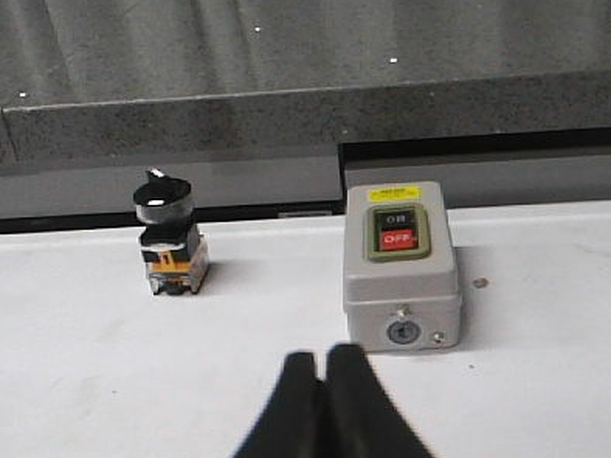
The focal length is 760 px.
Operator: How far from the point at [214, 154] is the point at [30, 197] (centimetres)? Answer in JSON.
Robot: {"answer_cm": 14.5}
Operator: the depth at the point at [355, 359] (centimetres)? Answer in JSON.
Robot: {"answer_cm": 10.9}
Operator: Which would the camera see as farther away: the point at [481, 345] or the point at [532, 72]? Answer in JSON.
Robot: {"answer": "point at [532, 72]"}
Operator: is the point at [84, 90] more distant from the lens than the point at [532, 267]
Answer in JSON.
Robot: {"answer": true}
